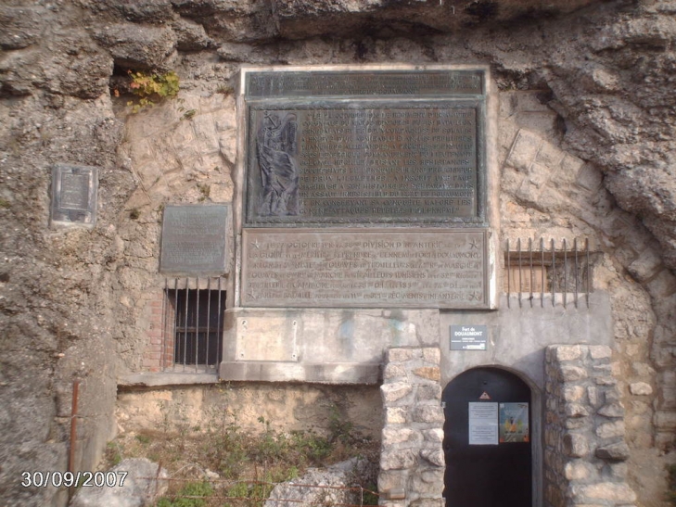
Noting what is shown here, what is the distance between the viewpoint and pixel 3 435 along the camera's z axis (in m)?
5.00

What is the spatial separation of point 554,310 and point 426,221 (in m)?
1.58

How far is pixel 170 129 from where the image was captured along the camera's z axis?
263 inches

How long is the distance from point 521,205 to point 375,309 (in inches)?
75.3

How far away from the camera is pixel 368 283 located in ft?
20.5

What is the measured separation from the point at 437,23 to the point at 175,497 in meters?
5.29

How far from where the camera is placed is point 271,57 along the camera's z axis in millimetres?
6751

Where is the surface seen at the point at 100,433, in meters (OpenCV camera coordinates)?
(-2.33, 1.76, 5.94)

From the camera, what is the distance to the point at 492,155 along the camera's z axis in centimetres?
644

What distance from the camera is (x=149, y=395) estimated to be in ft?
20.9

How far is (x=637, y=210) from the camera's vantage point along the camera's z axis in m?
6.03

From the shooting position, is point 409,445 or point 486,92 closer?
point 409,445

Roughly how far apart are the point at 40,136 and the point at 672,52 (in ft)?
19.8

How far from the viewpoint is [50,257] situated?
5615mm

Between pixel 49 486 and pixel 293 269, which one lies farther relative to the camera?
pixel 293 269

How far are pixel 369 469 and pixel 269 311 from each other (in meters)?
1.84

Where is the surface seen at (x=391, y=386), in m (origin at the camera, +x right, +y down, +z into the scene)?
(0.47, 1.17, 5.28)

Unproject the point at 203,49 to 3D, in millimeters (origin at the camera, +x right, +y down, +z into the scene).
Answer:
(-1498, -2272, 6743)

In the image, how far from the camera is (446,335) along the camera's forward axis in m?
6.17

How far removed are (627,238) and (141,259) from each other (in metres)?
5.09
